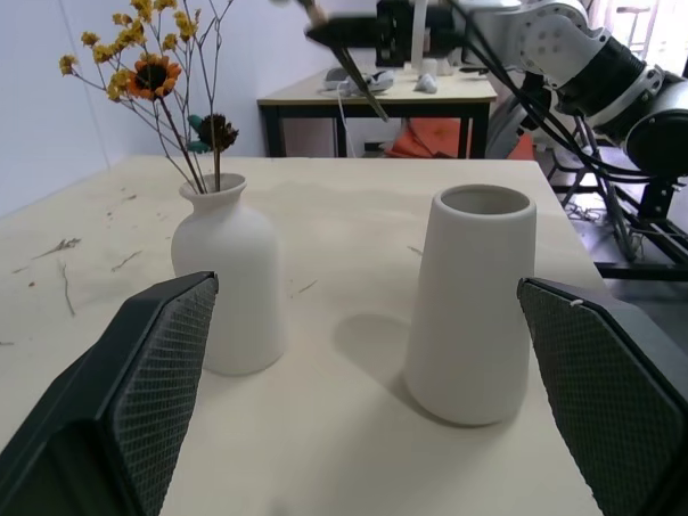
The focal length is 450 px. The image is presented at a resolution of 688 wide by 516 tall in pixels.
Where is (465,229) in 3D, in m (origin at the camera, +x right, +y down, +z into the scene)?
(0.063, -0.015, 0.236)

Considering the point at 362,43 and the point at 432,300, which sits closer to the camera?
the point at 432,300

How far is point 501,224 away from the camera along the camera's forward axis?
23.4cm

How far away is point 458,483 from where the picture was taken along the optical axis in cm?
25.2

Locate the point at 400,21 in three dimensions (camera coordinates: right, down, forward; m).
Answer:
(0.044, -0.186, 0.352)

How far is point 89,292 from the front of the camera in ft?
1.537

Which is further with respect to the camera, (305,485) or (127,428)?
(305,485)

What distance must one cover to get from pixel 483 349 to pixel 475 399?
0.111ft

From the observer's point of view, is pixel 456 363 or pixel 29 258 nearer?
pixel 456 363

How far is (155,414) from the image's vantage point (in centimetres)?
6.7

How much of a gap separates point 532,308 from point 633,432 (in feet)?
0.123

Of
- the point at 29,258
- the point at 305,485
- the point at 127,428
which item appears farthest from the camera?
the point at 29,258

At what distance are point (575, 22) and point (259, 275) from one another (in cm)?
30.9

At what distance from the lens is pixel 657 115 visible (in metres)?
0.347

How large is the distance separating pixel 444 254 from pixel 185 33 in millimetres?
220

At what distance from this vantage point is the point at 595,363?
7.4 cm

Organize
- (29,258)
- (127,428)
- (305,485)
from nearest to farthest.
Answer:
(127,428) < (305,485) < (29,258)

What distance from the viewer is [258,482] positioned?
0.851 ft

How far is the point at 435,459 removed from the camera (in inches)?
10.52

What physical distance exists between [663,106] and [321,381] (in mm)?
338

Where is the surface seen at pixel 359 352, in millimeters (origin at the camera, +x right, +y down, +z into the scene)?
(12, 76, 363)

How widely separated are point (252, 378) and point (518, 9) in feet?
1.167

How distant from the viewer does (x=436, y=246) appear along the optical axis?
253 millimetres
